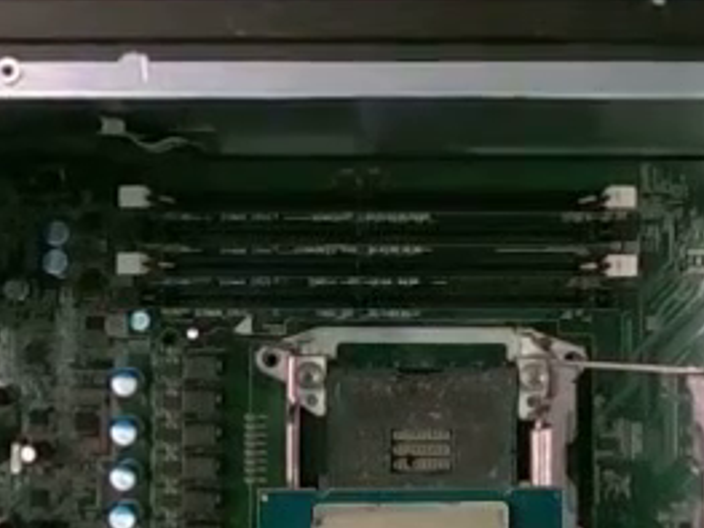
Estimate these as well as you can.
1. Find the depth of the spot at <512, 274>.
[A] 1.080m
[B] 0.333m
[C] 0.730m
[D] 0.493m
[B] 0.333m
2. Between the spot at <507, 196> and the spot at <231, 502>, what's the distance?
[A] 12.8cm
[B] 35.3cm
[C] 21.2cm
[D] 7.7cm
[A] 12.8cm
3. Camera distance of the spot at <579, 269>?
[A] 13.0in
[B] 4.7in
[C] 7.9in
[A] 13.0in
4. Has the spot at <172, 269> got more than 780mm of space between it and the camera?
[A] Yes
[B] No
[B] No
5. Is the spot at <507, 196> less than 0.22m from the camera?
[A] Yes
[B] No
[B] No
